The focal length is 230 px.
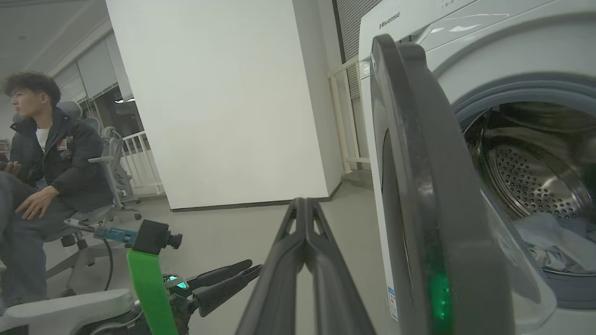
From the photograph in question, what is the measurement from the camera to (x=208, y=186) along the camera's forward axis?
202.6cm

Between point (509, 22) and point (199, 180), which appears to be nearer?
point (509, 22)

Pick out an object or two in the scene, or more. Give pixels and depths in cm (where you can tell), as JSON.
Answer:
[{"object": "white pillar", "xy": [223, 102], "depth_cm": 174.5}, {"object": "person", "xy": [47, 163]}]

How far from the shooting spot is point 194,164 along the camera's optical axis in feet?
6.656

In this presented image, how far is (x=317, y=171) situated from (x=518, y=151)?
117.8 centimetres

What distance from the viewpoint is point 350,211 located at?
1387mm

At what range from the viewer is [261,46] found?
4.982ft

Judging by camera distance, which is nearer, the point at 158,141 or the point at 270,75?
the point at 270,75

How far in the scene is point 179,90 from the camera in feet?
6.101

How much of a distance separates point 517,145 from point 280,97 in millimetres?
1314

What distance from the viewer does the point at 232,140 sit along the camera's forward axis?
1.810 m

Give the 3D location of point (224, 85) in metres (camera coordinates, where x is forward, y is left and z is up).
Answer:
(1.703, 0.561, 0.617)

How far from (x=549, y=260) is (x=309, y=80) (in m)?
1.408

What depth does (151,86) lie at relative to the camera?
6.401ft

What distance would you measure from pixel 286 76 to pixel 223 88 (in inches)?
20.77

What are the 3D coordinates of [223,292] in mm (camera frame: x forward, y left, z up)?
(294, 99, -164)

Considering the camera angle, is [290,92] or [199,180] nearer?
[290,92]

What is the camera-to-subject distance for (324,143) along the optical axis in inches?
64.77
